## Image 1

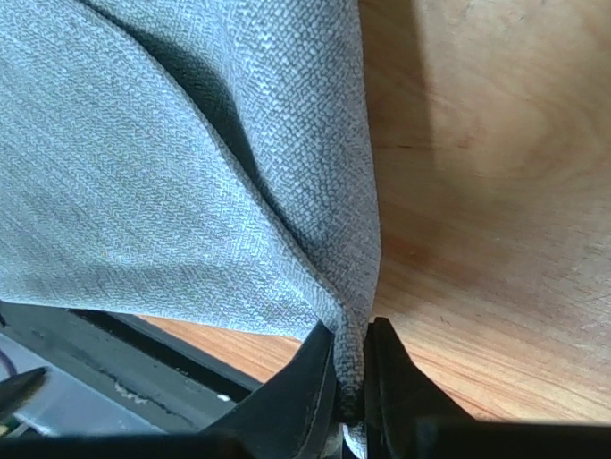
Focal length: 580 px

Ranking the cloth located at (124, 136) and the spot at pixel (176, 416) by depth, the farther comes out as the spot at pixel (176, 416).
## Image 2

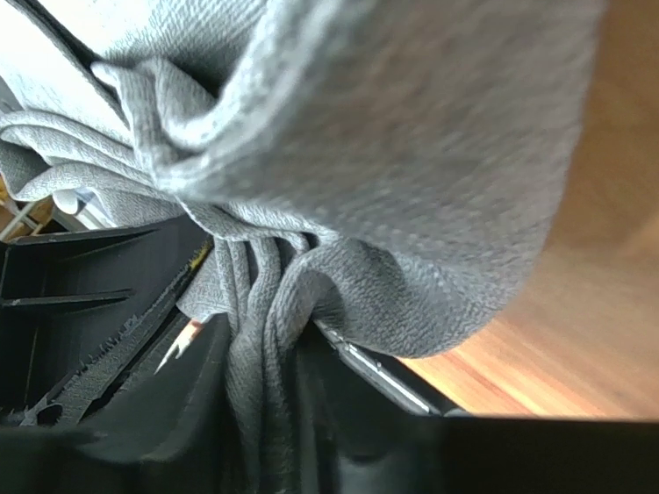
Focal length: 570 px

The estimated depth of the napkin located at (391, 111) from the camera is 2.8 inches.
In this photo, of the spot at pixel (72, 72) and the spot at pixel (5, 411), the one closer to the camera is the spot at pixel (72, 72).
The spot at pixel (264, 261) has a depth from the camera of 5.4 inches.
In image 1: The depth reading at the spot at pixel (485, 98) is 4.0 inches.
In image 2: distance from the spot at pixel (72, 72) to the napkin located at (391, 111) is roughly 4.3 inches
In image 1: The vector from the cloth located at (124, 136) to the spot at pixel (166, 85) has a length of 1.2 inches.
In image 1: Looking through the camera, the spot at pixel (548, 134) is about 3.9 inches away.
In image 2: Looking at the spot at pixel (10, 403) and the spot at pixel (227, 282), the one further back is the spot at pixel (10, 403).
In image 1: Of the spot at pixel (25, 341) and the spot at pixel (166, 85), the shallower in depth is the spot at pixel (166, 85).
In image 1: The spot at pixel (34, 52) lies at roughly 6.4 inches from the camera.
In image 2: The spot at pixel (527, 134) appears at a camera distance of 2.6 inches.
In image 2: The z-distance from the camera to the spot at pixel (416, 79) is 2.6 inches.
